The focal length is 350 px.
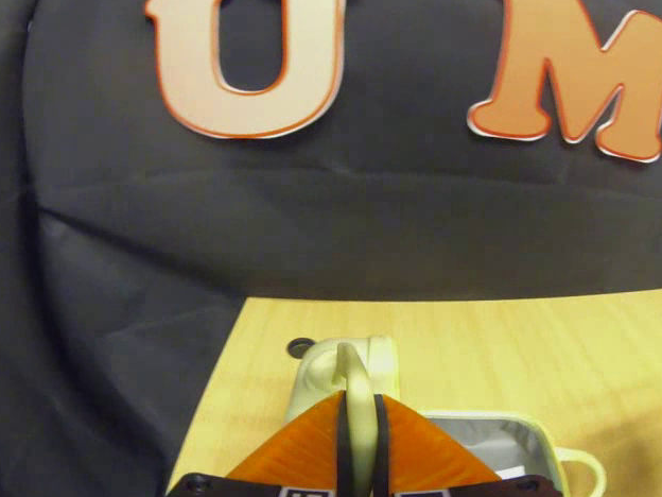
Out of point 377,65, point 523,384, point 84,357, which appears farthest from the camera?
point 84,357

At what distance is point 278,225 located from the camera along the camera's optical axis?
596mm

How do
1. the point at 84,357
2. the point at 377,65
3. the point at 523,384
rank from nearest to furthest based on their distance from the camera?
1. the point at 377,65
2. the point at 523,384
3. the point at 84,357

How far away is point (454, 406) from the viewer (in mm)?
476

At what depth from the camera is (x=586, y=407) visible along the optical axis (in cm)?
40.6

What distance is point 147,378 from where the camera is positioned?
2.480 feet

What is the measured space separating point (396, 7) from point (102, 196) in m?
0.635

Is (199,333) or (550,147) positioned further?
(199,333)

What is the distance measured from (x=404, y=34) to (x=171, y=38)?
0.341 metres

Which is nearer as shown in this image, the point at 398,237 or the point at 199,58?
the point at 199,58

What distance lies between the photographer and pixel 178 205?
57.8 centimetres

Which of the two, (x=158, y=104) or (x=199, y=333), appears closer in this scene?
(x=158, y=104)

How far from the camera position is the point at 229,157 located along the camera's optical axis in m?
0.509

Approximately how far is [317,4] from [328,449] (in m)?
0.488

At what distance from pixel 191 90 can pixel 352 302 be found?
576 millimetres

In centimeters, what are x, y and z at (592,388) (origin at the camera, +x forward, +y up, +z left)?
(43.8, -29.7, -47.5)

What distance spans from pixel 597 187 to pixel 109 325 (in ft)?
3.547

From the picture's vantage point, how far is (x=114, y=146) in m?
0.502

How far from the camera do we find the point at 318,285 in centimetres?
70.3

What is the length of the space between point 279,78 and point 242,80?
2.26 inches

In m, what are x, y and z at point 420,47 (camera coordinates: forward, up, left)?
(0.356, 0.296, -0.108)

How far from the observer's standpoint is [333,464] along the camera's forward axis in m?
0.083

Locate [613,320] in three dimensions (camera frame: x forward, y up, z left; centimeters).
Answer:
(58.2, -19.5, -66.4)
